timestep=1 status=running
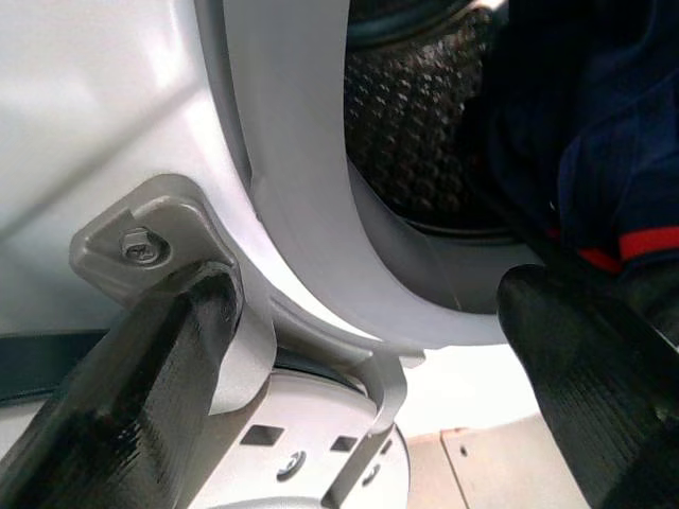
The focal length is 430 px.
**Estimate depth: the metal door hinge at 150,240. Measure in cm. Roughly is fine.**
11 centimetres

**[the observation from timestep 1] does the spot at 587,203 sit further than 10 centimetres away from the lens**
yes

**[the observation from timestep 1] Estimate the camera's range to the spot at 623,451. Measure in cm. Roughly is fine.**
6 centimetres

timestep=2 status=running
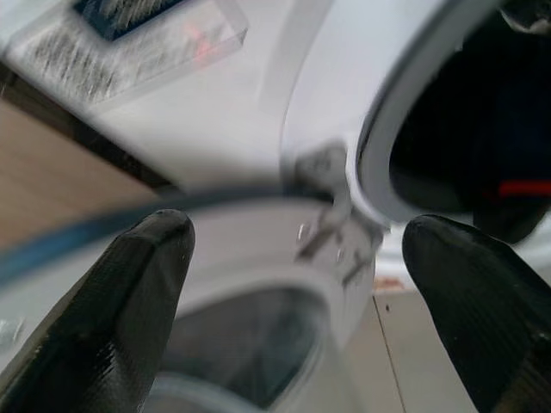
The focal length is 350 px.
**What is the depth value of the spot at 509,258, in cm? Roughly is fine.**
7 centimetres

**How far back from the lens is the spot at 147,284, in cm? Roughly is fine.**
7 centimetres

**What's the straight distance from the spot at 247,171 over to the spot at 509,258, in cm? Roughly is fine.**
21 centimetres

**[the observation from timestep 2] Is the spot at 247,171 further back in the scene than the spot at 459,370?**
yes

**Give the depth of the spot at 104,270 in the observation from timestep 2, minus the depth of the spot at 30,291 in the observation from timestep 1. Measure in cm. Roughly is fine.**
-4 centimetres

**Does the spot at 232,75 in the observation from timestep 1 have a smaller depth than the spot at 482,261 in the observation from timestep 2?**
no

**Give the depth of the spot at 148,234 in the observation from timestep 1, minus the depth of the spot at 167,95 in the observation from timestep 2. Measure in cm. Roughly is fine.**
-9 centimetres

